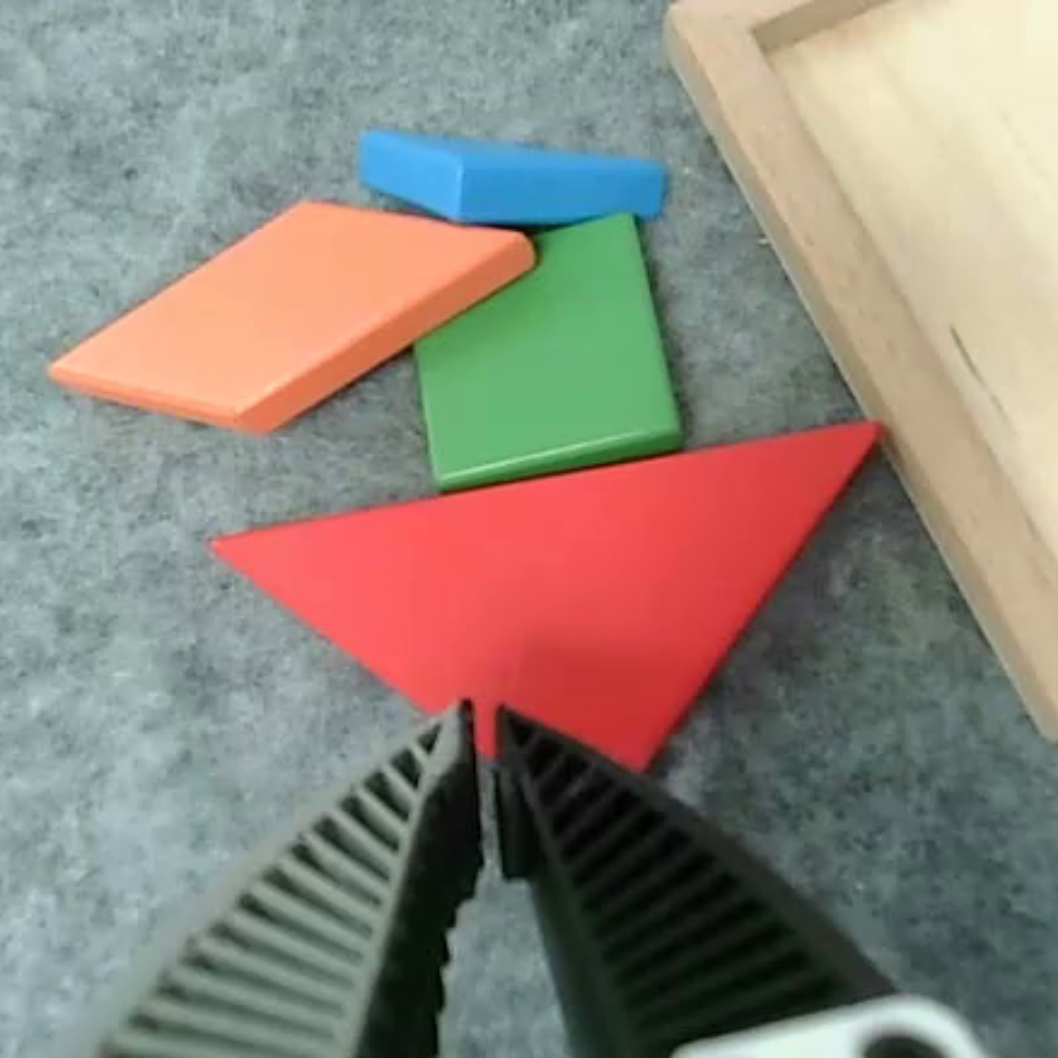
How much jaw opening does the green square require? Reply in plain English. Close to 0.036 m.
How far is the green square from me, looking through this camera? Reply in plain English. Its depth is about 0.160 m.
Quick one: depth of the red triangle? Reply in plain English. Looks like 0.150 m.
